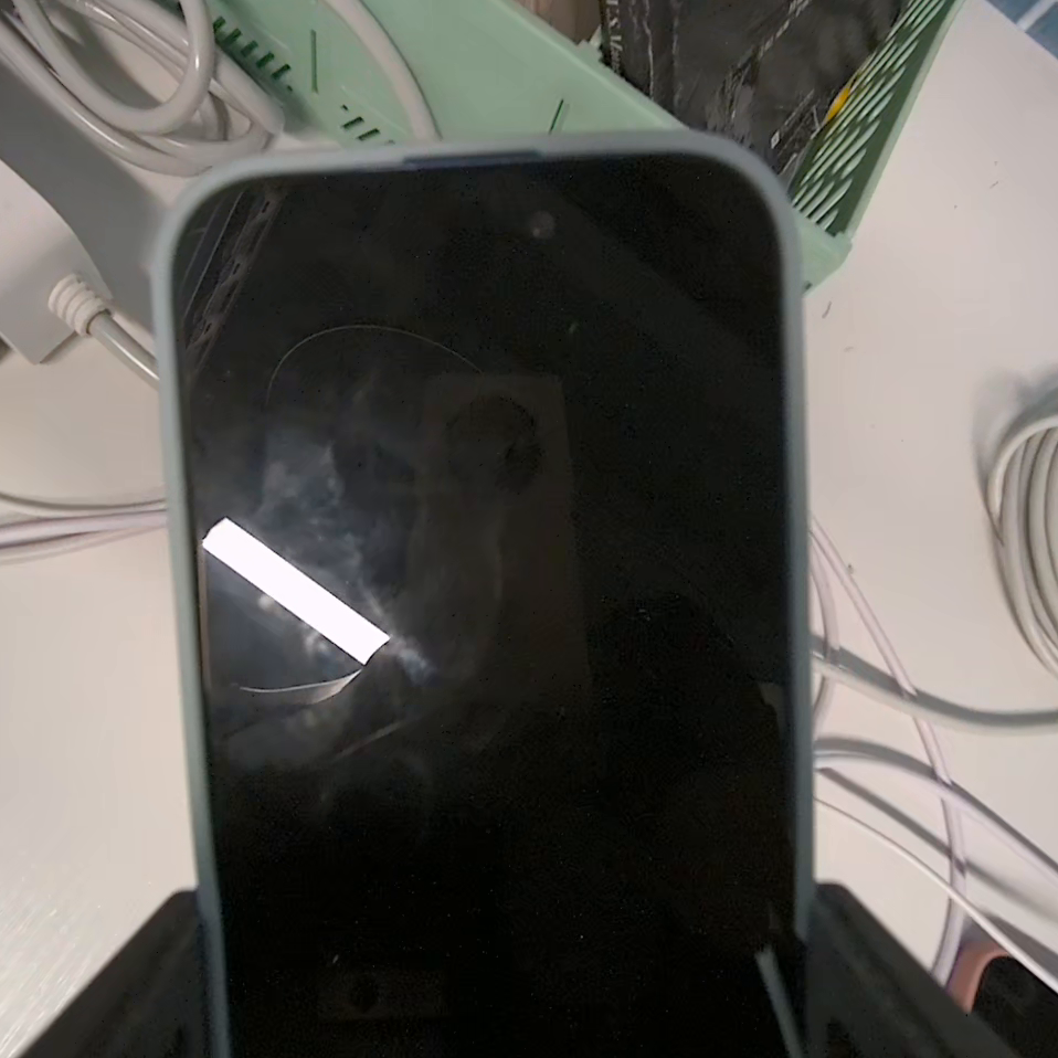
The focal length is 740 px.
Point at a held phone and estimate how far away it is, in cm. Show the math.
Location: (490, 571)
Endpoints: (181, 651), (805, 606)
Size in the image = sqrt((805 - 181)^2 + (651 - 606)^2) = 626 px
Real size ≈ 6.7 cm
Distance from the camera = focal length * real size / size in the image = 740 * 6.7 / 626 = 7.9 cm
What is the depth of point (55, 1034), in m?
0.068
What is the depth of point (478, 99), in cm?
20.9
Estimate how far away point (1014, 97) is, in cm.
35.2
